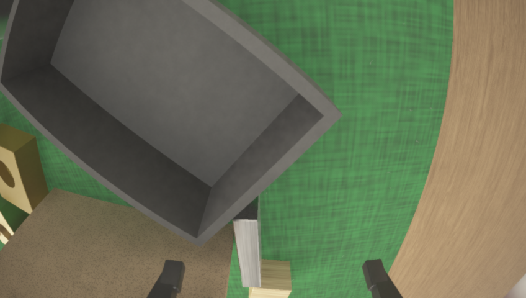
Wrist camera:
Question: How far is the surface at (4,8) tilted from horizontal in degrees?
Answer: around 89°

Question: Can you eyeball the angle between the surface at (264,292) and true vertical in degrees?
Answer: around 90°

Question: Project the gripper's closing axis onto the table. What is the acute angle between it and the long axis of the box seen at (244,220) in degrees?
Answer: around 88°

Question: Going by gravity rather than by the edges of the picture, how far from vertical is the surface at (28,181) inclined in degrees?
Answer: around 0°

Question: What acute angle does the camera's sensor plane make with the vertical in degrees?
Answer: around 62°

